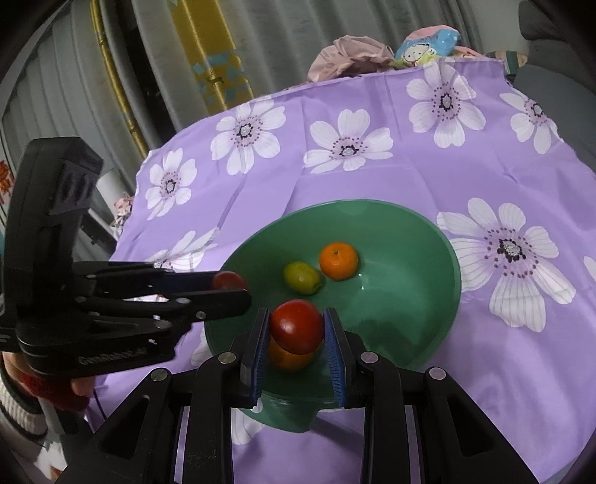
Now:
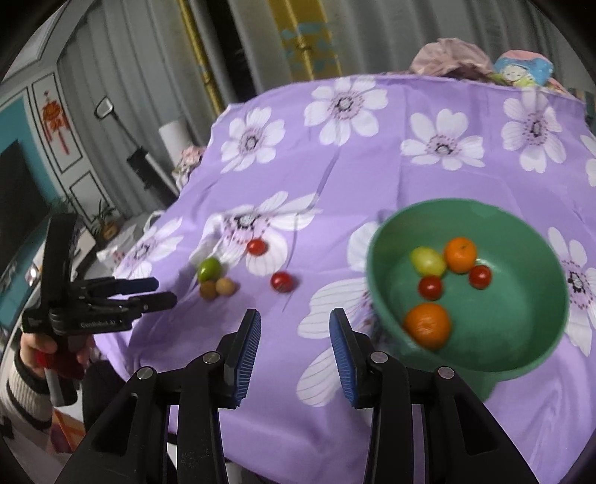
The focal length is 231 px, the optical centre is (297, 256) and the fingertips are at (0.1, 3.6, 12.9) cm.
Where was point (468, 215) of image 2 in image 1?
[339, 216]
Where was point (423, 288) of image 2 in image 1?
[290, 307]
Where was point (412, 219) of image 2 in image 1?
[277, 236]
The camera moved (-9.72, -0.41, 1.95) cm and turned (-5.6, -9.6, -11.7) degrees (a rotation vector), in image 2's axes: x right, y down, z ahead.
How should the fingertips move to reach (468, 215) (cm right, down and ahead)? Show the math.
Match in image 1: (339, 216)
Lens distortion: too large to triangulate
Depth by eye ~ 19.6 cm
Right of the camera ~ 18.5 cm
Down from the camera ~ -4.5 cm
Offset = (right, down, depth) - fingertips = (18.5, -4.5, 19.6) - (0.1, 3.6, 12.9) = (18.4, -8.1, 6.7) cm
Would closing now pinch that exact spot? no
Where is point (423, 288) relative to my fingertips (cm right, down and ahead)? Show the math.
Match in image 1: (290, 307)
Lens distortion: too large to triangulate
Depth by eye ~ 19.7 cm
Right of the camera ~ 12.1 cm
Down from the camera ~ 3.1 cm
Offset = (right, down, depth) - fingertips = (12.1, 3.1, 19.7) - (0.1, 3.6, 12.9) = (12.0, -0.5, 6.8) cm
Would closing now pinch that exact spot? no
